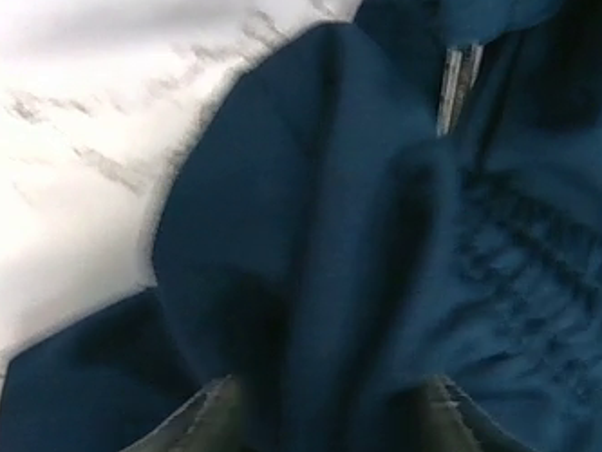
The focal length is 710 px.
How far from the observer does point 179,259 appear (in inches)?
5.55

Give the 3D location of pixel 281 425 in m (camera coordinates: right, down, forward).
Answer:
(-0.004, 0.039, 0.135)

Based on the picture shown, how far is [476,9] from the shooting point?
0.135 metres

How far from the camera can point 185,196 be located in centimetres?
14.2

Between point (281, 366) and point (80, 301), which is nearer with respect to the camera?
point (281, 366)

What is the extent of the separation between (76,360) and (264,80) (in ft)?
0.331

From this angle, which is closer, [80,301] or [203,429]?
[203,429]

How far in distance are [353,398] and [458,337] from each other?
0.024m

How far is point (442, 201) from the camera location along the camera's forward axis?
0.132 meters

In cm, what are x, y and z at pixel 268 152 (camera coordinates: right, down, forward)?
(-0.6, -1.4, 14.0)

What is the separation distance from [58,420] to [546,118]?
0.148 m

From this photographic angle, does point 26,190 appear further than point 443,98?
Yes

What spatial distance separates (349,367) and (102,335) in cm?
9.5

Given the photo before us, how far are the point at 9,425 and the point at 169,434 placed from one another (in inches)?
4.34

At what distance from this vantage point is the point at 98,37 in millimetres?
221

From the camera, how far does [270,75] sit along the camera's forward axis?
14.4cm

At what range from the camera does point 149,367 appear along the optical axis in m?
0.191

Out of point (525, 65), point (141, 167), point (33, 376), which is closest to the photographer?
point (525, 65)

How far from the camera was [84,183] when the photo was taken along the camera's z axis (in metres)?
0.227

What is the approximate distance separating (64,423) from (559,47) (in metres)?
0.157

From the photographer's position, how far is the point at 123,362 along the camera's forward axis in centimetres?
19.3

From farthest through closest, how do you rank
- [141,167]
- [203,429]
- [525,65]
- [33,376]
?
1. [141,167]
2. [33,376]
3. [525,65]
4. [203,429]

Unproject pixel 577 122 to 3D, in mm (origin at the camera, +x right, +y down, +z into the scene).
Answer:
(61, -23, 155)
